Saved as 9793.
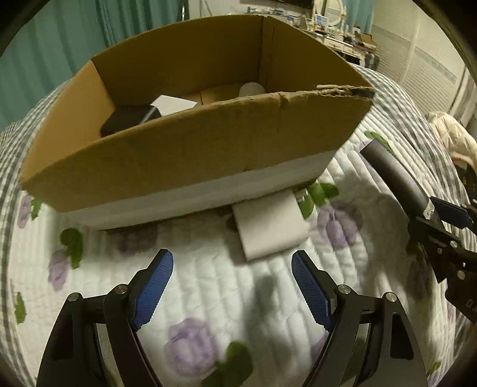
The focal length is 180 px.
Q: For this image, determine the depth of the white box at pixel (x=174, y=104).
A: ~0.175 m.
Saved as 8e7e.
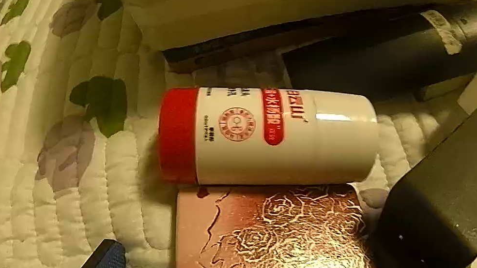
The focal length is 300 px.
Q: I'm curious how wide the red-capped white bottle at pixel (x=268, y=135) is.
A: ~0.033 m.
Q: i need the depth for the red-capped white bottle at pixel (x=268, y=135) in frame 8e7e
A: ~0.095 m.
